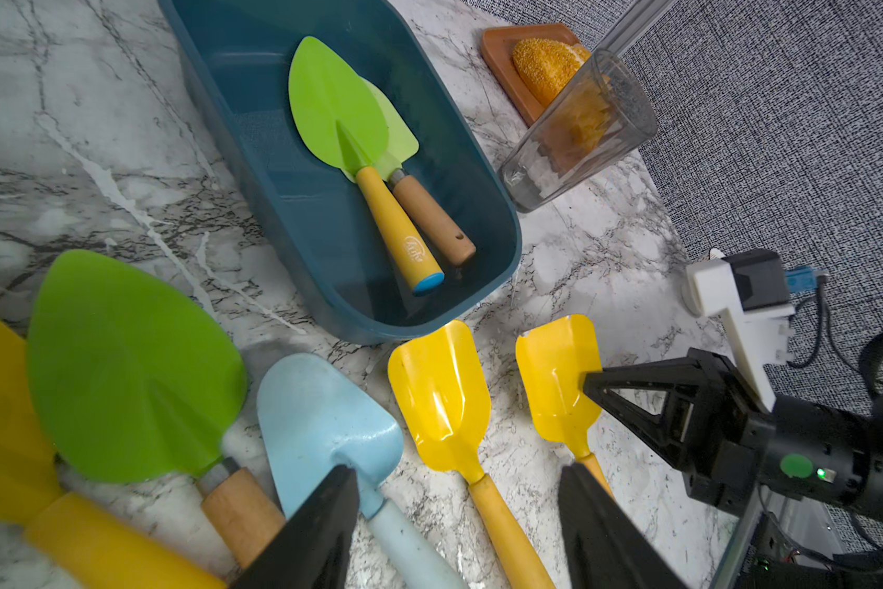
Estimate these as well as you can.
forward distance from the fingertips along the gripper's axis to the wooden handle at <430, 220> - 0.200 m
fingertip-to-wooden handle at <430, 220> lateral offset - 0.017 m to the left
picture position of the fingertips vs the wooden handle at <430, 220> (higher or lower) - lower
